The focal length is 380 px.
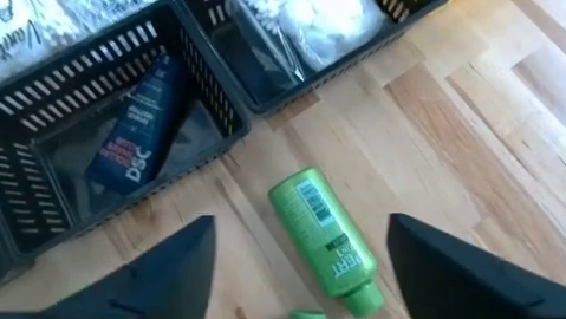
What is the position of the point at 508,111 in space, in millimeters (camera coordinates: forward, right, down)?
(290, 168, -36)

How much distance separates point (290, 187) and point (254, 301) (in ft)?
0.26

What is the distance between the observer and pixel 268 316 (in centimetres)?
25.2

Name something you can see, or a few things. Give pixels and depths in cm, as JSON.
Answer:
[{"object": "green bottle", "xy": [326, 236], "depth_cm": 24.1}]

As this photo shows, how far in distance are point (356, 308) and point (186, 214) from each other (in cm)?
12.9

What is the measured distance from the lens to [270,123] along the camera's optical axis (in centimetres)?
28.7

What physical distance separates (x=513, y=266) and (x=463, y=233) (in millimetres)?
211

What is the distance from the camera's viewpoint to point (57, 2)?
0.980 ft

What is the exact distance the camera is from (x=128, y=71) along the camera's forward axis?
276mm

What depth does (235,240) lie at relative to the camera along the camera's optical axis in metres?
0.27

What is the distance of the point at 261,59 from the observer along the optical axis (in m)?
0.28

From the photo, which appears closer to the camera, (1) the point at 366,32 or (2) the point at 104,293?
(2) the point at 104,293

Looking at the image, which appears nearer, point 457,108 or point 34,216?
point 34,216

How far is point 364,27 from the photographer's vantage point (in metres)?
0.28

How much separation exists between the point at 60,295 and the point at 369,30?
285mm

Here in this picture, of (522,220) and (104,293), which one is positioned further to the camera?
(522,220)

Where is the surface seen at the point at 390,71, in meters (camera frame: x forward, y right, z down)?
(0.298, 0.082, -0.067)

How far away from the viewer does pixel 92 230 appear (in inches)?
10.46
